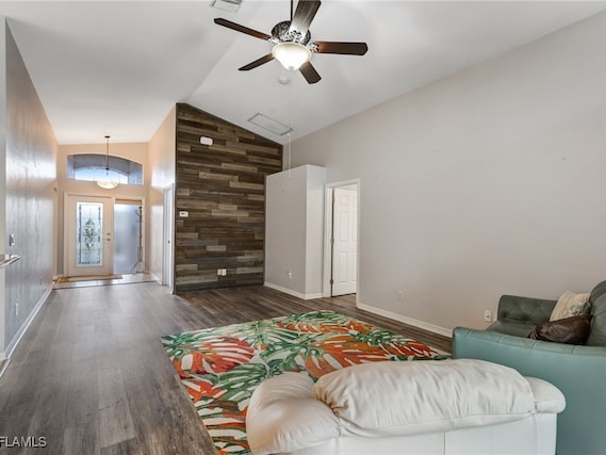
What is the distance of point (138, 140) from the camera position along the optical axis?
839cm

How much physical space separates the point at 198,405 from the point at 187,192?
450cm

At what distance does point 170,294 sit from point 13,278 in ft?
8.65

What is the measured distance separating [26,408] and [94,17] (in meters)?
3.40

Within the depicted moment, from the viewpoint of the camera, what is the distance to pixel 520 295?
121 inches

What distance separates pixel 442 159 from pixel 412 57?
47.6 inches

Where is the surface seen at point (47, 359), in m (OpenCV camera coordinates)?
(-2.35, 1.22, 3.02)

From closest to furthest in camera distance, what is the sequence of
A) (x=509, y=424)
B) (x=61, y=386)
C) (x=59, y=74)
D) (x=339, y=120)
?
(x=509, y=424)
(x=61, y=386)
(x=59, y=74)
(x=339, y=120)

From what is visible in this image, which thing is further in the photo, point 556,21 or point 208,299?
point 208,299

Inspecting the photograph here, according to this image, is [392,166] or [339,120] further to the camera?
[339,120]

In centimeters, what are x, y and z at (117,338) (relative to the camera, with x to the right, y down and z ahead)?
(-204, 122, 358)

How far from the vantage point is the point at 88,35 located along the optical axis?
3.42 metres

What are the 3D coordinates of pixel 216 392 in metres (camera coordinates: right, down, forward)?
(-0.65, 1.25, 2.44)

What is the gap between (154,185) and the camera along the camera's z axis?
313 inches

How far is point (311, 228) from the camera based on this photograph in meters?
5.67

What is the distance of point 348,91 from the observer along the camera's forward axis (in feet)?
14.8

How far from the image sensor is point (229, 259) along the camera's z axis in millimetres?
6523

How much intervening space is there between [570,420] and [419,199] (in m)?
2.82

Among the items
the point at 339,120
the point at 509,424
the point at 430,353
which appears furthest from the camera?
the point at 339,120

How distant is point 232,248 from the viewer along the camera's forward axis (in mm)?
6572

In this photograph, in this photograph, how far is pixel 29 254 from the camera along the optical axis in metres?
4.11

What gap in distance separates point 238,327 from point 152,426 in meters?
1.92
